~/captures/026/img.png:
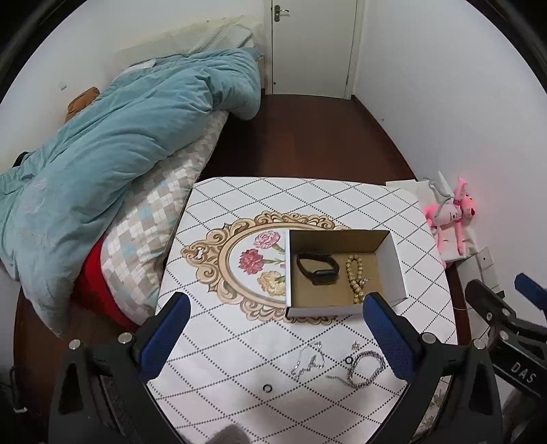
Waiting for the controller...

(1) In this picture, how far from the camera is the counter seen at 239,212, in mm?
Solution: 421 millimetres or so.
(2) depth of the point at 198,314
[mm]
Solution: About 304 millimetres from the camera.
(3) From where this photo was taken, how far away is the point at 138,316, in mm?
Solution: I'd say 339 millimetres.
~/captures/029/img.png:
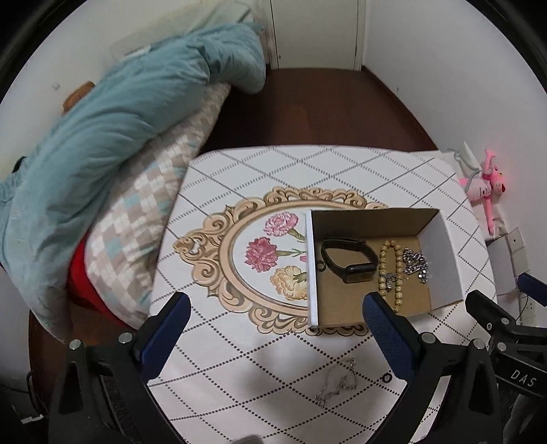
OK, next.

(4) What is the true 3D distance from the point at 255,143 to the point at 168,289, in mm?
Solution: My estimate is 947 millimetres.
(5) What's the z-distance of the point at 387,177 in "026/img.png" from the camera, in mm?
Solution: 1153 millimetres.
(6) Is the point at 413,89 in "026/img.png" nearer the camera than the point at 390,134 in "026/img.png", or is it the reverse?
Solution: The nearer one is the point at 413,89 in "026/img.png".
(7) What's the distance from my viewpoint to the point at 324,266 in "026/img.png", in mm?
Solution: Maybe 351 millimetres.
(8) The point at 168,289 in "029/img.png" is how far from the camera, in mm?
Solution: The camera is 260 millimetres from the point at 168,289 in "029/img.png".
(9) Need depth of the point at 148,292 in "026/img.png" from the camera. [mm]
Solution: The point at 148,292 in "026/img.png" sits about 332 millimetres away.
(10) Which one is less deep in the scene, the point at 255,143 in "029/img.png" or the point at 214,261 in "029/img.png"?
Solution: Looks like the point at 214,261 in "029/img.png".
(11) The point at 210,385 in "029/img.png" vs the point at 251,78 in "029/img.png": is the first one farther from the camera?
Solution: no
